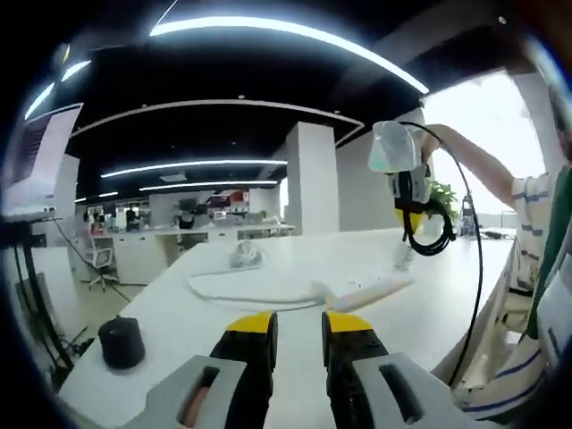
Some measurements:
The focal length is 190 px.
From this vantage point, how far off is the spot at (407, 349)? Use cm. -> About 11.9 cm
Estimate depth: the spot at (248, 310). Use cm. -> About 19.9 cm
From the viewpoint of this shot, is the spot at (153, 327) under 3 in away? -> No
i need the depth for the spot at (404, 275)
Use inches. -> About 11.3 in
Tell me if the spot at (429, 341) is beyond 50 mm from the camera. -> Yes
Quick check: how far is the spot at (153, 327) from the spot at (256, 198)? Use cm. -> About 445.1 cm
